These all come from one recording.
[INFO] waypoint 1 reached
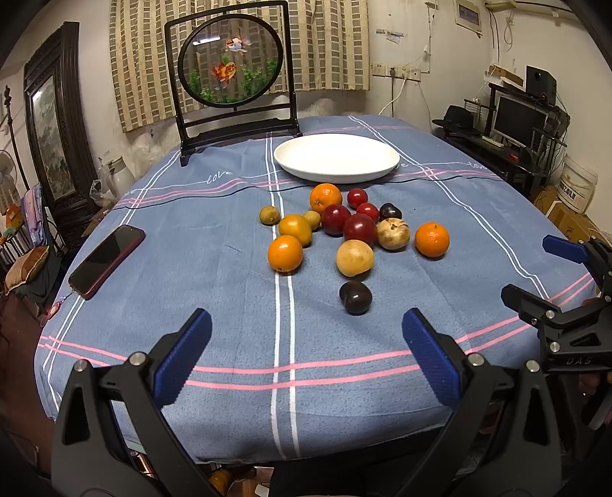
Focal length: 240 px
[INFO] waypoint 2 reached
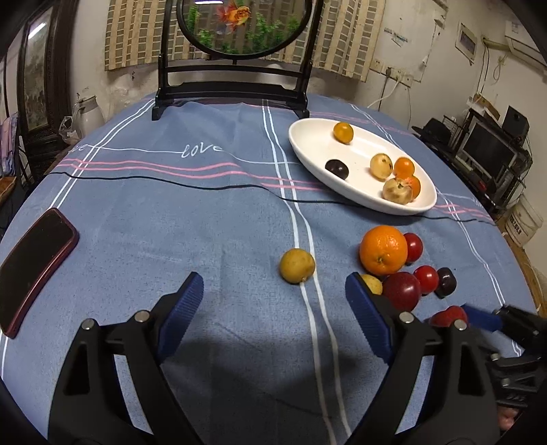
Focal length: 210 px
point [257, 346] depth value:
118 millimetres
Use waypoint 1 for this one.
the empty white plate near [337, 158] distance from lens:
486 millimetres
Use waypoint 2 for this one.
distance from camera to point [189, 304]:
92 millimetres
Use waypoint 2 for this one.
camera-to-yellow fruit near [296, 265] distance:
151 millimetres
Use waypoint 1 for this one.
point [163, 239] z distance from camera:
313 millimetres
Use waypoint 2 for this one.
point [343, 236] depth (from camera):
207 millimetres
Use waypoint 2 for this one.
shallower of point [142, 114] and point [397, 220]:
Point [397, 220]
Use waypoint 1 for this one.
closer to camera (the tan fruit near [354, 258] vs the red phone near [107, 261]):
The tan fruit
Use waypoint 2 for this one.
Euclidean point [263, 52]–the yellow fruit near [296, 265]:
463 millimetres
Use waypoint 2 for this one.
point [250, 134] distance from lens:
327 millimetres
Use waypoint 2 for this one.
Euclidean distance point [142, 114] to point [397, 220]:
516 millimetres
